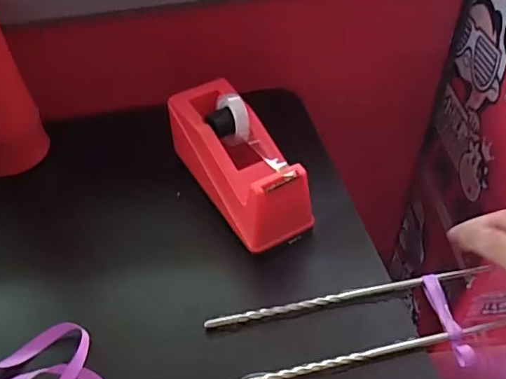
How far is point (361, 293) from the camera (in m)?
0.384
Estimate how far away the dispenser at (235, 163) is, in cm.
43.6
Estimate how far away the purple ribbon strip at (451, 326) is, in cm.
37.3
